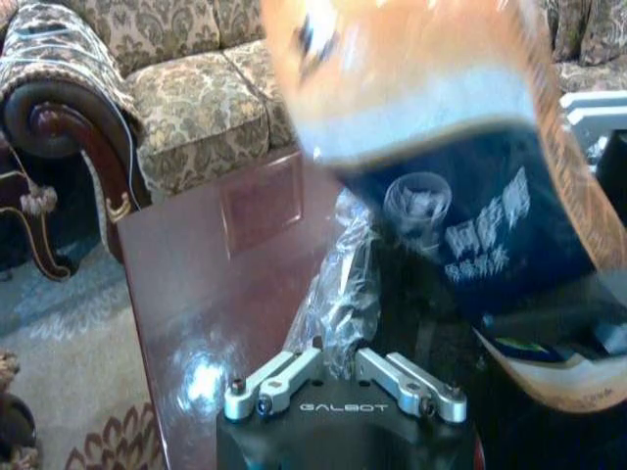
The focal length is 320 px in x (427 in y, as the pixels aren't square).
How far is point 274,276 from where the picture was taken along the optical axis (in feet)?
2.507

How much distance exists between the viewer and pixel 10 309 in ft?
4.236

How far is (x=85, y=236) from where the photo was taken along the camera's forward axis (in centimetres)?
142.2

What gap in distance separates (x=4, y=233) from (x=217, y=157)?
82.5cm

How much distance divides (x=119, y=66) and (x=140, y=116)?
43.3cm

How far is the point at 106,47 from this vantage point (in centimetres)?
146.8

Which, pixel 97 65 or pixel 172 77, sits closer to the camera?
pixel 97 65

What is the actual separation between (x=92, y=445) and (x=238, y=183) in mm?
790

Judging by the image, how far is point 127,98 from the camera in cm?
128.7

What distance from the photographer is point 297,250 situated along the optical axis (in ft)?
2.677

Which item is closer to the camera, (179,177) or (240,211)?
(240,211)

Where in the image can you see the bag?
(343, 294)

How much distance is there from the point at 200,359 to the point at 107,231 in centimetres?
94.7

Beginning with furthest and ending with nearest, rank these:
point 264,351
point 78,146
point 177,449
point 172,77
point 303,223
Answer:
1. point 172,77
2. point 78,146
3. point 303,223
4. point 264,351
5. point 177,449

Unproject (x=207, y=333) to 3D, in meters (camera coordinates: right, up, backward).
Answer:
(-0.231, -0.151, -0.667)

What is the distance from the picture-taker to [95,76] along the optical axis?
1.106m

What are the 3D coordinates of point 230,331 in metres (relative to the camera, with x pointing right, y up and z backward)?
(-0.182, -0.149, -0.671)

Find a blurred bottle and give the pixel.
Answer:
[431, 147]

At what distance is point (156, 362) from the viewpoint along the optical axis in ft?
2.049
